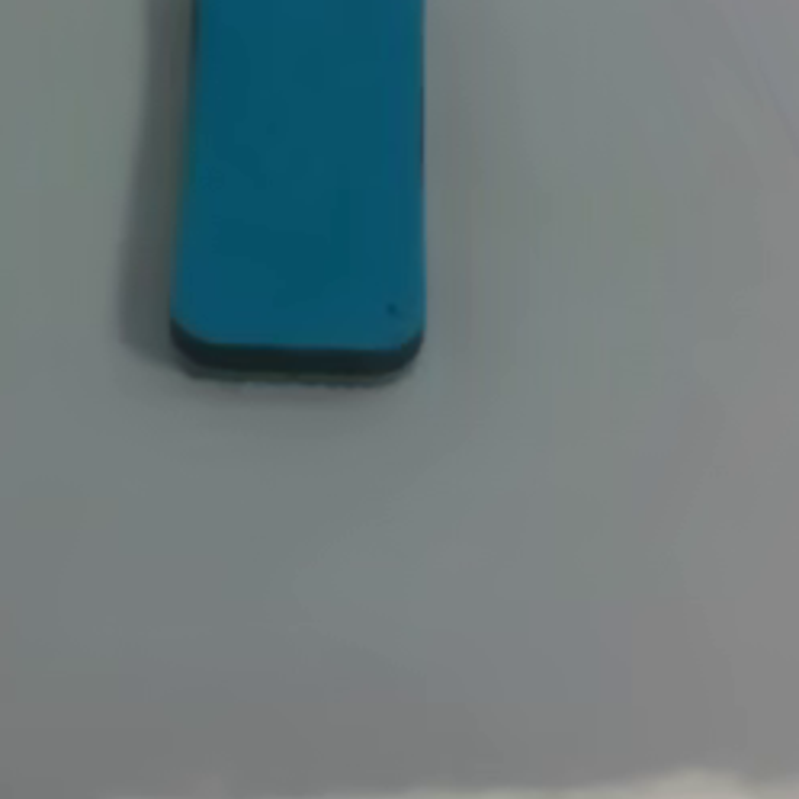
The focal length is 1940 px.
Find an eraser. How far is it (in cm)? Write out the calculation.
Location: (303, 142)
Opposite edges: (184, 134), (421, 134)
Apparent size = 421 - 184 = 237 px
Actual size ≈ 4.6 cm
Distance = focal length · actual size / apparent size = 1940 · 4.6 / 237 = 37.7 cm
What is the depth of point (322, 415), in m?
0.36
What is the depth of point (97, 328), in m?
0.37
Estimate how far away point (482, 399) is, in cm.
36.4
